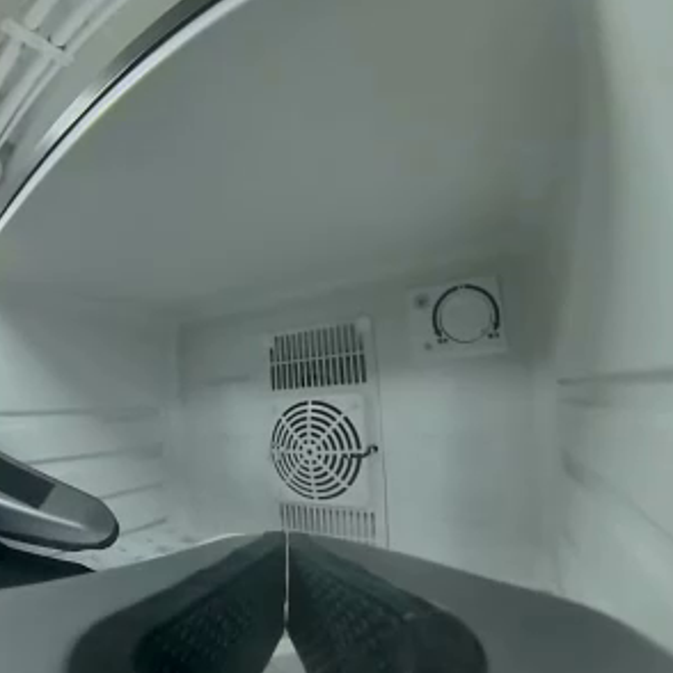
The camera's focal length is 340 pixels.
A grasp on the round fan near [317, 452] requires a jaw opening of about 7.9 centimeters.
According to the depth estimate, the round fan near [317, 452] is 26.1 centimeters from the camera.
